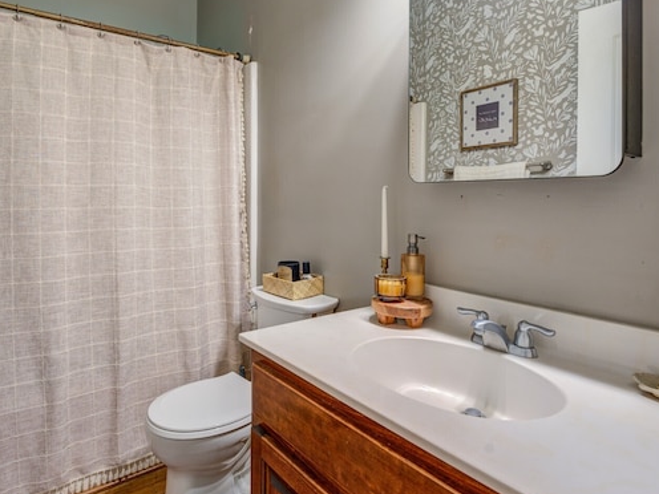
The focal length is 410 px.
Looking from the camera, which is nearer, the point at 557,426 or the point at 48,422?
the point at 557,426

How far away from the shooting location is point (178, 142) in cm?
180

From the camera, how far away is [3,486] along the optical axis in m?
1.45

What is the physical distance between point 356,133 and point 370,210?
282 millimetres

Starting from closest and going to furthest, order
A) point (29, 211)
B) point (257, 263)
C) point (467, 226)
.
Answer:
point (467, 226) < point (29, 211) < point (257, 263)

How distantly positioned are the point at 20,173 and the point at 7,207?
0.14m

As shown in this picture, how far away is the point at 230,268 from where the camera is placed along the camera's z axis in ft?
6.37

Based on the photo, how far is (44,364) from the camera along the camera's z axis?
1.50 meters

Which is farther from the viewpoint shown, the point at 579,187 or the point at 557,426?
the point at 579,187

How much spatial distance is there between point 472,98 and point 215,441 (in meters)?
1.28

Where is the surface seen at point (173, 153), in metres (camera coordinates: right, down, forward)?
(-0.71, -0.43, 1.79)

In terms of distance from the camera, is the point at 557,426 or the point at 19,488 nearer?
the point at 557,426

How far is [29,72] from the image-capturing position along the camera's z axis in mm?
1449

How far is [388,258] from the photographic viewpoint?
1.33 m

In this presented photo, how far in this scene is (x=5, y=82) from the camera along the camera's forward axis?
1408 millimetres

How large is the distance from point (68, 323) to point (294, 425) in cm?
118

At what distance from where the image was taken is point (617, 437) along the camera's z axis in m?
0.64

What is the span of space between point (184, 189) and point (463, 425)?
1558mm

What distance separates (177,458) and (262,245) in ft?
3.33

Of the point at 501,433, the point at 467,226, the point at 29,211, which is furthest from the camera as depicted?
the point at 29,211

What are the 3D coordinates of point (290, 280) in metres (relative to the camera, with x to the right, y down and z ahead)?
(-0.16, 0.13, 1.57)

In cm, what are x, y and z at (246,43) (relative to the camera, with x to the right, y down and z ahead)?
(-43, -104, 204)

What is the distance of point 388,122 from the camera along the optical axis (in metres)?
1.35
